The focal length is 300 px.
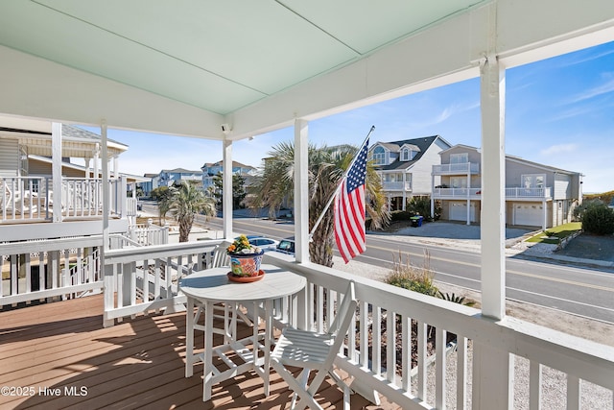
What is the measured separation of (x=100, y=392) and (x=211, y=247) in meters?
2.05

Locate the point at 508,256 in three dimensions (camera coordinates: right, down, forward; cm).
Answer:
(144, 37, 217)

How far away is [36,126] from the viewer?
22.1 ft

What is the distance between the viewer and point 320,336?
2268 millimetres

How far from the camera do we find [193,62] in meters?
2.76

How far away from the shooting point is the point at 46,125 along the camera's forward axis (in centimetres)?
677

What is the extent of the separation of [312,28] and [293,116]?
104 centimetres

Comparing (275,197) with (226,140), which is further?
(275,197)

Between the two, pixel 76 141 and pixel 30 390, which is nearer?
pixel 30 390

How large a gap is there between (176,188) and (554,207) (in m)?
13.5

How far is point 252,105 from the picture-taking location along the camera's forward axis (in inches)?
142

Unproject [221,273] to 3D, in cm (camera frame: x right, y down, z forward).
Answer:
(-79, 63, 282)

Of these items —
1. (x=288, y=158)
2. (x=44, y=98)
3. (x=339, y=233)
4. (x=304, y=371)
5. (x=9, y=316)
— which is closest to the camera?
(x=304, y=371)

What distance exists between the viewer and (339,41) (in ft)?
7.07

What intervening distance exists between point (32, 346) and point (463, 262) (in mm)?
4734

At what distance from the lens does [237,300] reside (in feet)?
6.97

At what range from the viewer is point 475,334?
5.49 ft

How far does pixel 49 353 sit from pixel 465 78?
13.4 feet

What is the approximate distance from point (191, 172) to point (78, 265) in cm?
1560

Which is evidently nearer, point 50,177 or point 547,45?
point 547,45

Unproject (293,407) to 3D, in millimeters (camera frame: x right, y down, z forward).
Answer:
(-92, 1346, 2025)

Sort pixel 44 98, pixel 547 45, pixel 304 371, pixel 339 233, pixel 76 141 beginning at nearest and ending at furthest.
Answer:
pixel 547 45 < pixel 304 371 < pixel 339 233 < pixel 44 98 < pixel 76 141

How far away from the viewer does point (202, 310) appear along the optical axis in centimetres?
333
